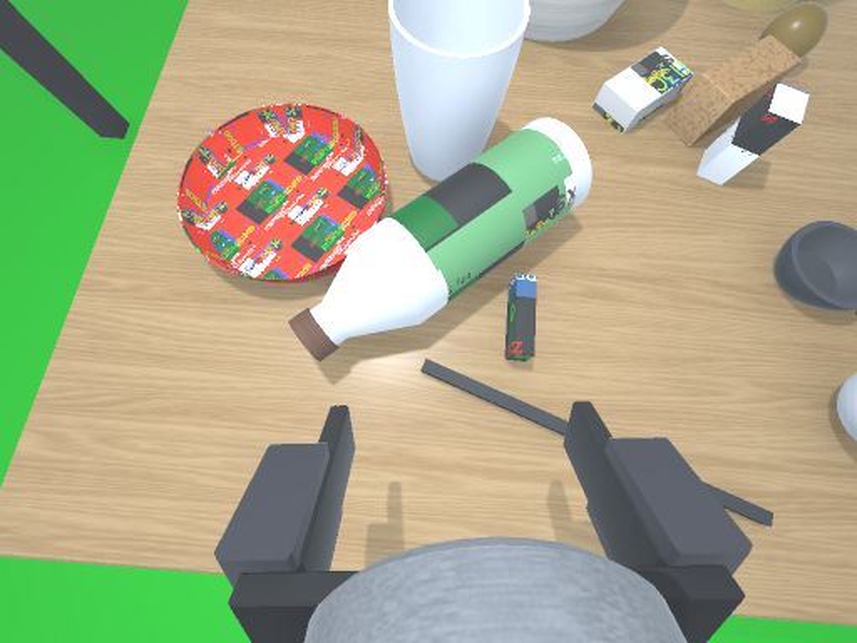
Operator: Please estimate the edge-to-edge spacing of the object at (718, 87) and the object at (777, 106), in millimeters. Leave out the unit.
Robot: 9
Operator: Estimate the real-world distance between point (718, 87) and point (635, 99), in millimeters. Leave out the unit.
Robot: 53
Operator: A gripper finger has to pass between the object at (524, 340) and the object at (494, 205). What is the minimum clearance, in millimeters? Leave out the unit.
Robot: 12
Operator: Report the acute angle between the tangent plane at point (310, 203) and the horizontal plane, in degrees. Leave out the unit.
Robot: 0
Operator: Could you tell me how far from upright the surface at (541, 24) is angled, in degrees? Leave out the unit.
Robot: 19
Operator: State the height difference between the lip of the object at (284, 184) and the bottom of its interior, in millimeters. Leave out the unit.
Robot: 21
